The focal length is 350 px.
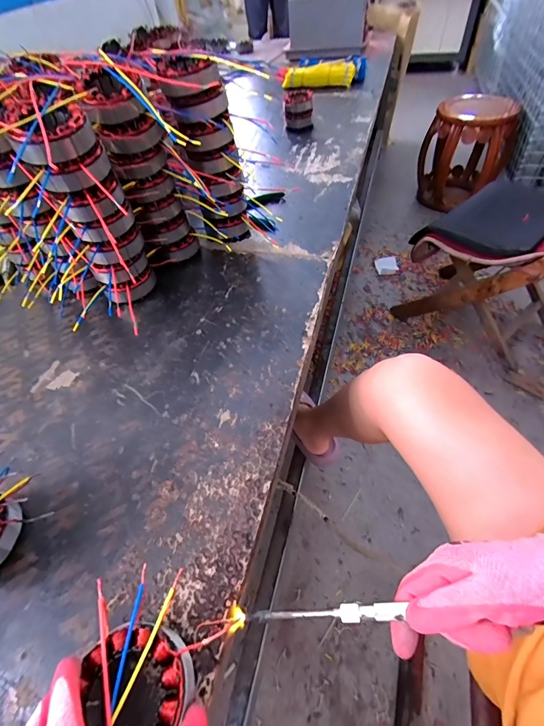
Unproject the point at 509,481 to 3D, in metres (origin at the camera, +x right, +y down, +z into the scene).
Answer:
(0.250, 0.124, 0.367)

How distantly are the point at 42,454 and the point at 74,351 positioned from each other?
170 millimetres

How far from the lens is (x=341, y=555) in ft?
2.661

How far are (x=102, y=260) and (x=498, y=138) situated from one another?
158.2cm

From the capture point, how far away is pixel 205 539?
0.343 metres

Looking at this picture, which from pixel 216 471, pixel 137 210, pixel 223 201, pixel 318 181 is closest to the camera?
pixel 216 471

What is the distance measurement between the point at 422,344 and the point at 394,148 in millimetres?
1449

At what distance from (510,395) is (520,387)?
0.041 m

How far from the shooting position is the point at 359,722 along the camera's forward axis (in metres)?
0.655

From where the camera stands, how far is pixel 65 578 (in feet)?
1.091

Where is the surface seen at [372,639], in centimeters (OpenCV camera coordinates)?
(20.8, 57.0, 72.1)

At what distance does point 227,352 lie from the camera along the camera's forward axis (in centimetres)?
50.0

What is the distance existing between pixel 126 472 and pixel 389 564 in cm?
66.4

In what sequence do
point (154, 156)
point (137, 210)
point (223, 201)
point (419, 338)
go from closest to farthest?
point (154, 156), point (137, 210), point (223, 201), point (419, 338)

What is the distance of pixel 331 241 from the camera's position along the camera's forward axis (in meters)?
0.652

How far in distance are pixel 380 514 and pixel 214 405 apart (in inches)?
24.89

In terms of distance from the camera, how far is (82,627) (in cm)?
30.8

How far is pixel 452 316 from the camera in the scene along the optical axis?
3.995 feet

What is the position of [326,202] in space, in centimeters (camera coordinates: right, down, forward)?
(11.7, -34.4, 74.6)

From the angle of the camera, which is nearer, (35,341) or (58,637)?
(58,637)

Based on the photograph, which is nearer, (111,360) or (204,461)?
(204,461)

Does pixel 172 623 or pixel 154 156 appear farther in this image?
pixel 154 156

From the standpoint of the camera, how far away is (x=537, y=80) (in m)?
1.213
